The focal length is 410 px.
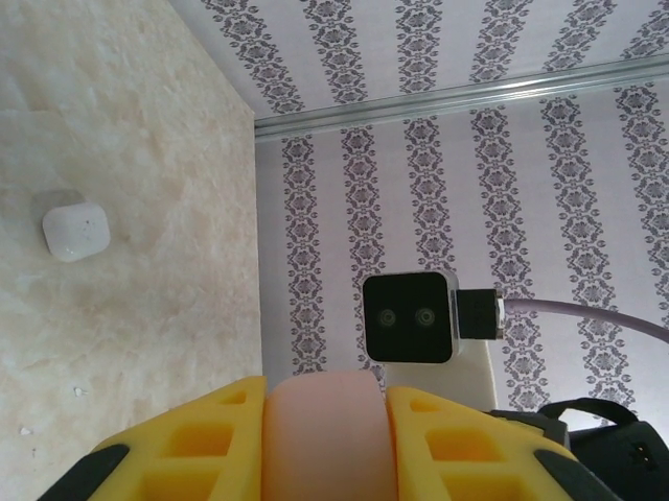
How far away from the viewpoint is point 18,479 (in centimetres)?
28.3

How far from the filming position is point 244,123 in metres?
0.793

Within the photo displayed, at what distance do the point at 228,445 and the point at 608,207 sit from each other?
0.877 metres

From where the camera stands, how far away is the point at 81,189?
1.202ft

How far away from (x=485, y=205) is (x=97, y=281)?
2.237ft

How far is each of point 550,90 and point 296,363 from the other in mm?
739

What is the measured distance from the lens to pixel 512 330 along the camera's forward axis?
2.466ft

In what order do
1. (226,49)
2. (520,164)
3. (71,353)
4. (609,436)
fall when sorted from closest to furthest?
(609,436) < (71,353) < (226,49) < (520,164)

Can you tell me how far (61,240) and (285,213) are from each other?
0.578m

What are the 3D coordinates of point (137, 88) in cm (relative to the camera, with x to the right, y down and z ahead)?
(-21.6, -18.9, 46.4)

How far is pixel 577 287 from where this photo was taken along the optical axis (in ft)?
2.432

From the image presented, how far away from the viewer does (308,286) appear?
2.773 feet

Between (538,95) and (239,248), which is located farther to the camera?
(538,95)

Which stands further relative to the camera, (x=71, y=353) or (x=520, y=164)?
(x=520, y=164)

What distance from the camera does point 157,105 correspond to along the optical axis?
49.9 cm

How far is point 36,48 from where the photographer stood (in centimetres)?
33.2

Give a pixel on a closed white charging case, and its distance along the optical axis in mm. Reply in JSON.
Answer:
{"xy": [74, 231], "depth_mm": 329}

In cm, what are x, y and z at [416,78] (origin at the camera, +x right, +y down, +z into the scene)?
(17.1, -33.8, 78.8)
